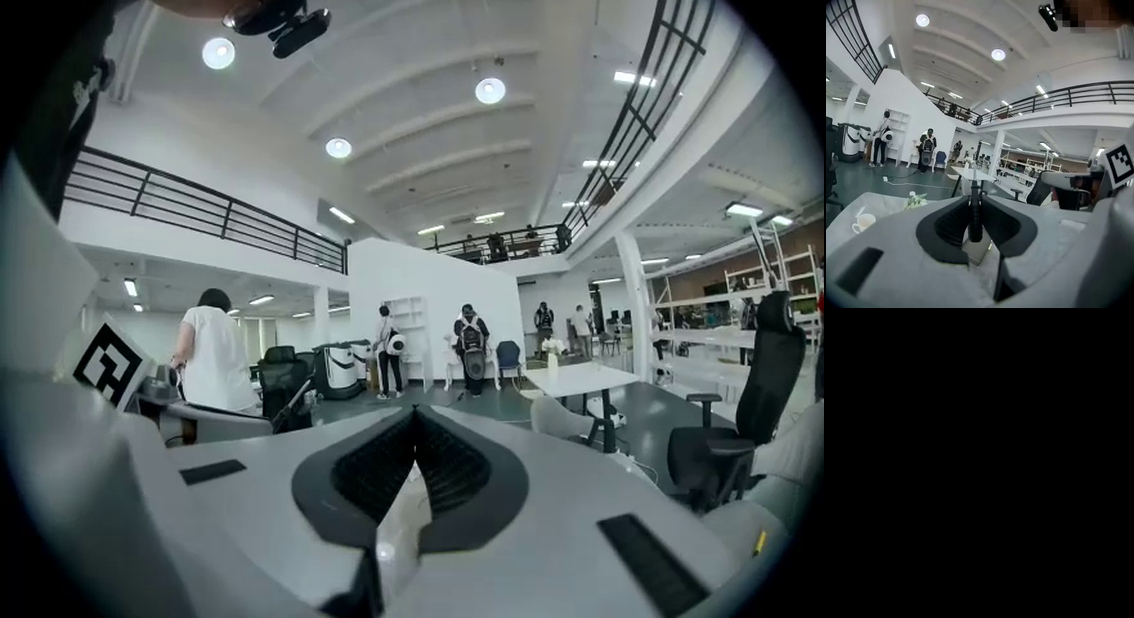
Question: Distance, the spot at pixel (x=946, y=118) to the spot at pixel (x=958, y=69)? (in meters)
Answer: 4.21 m

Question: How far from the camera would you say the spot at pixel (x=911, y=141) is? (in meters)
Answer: 2.92 m

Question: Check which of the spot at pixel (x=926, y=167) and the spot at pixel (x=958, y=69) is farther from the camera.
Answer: the spot at pixel (x=958, y=69)

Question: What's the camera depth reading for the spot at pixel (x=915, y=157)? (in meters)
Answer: 3.08 m

